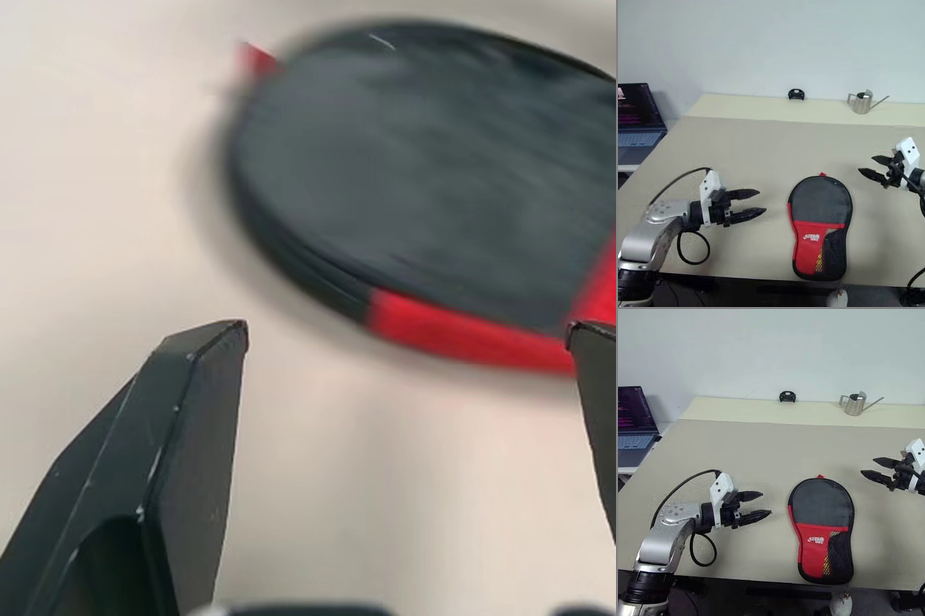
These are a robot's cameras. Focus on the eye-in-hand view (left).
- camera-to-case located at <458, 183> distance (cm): 23.7
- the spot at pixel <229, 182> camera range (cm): 24.0
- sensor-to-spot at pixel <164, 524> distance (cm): 6.4
